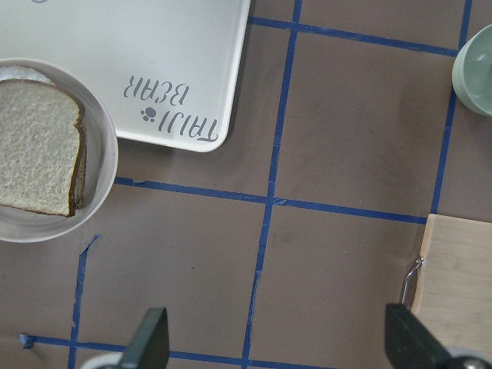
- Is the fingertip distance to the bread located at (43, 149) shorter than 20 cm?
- Nope.
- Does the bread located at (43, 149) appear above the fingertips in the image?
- Yep.
